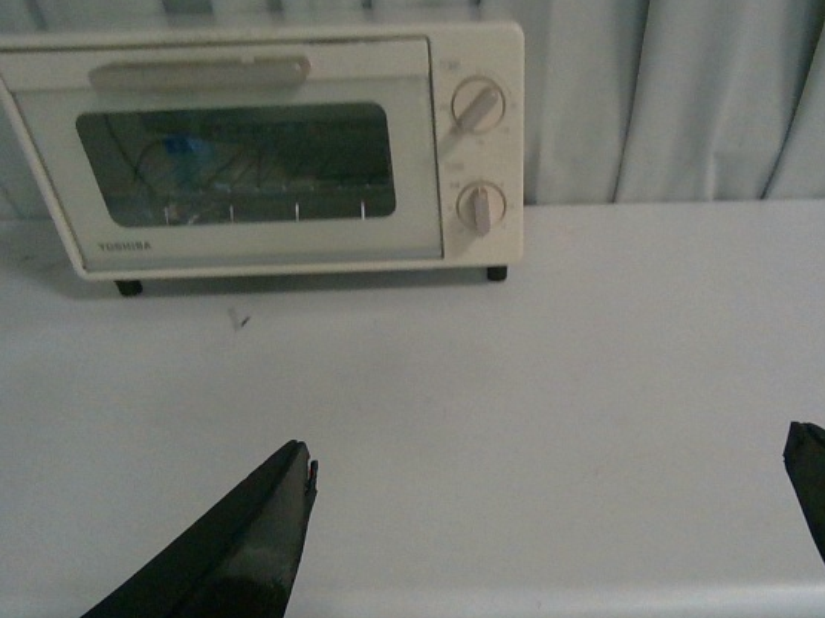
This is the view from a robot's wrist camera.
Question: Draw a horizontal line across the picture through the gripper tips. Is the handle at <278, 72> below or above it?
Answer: above

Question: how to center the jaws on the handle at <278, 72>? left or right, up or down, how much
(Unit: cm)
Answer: 15.7 to the left, then 0.6 up

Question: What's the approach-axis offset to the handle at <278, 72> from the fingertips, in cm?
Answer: 39.3

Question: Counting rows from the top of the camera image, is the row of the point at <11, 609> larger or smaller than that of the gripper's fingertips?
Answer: larger

